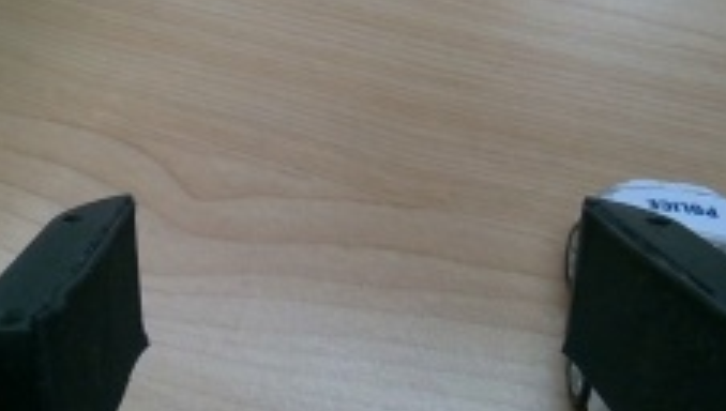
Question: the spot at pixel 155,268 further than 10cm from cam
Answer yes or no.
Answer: Yes.

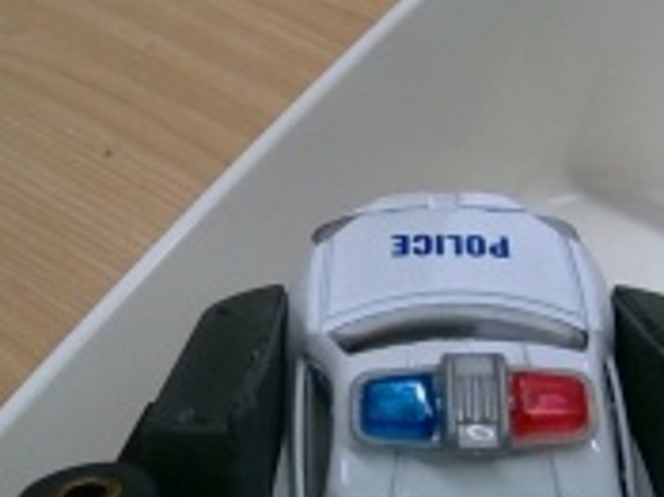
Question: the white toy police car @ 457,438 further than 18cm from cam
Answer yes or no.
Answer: No.

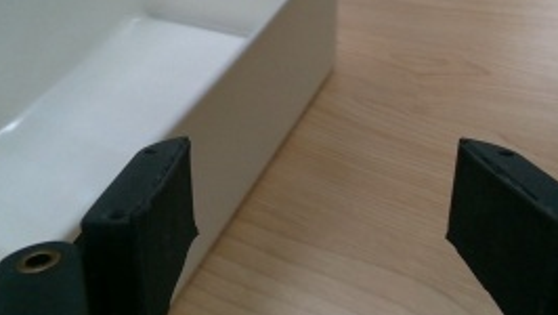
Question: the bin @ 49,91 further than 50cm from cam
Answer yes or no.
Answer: No.

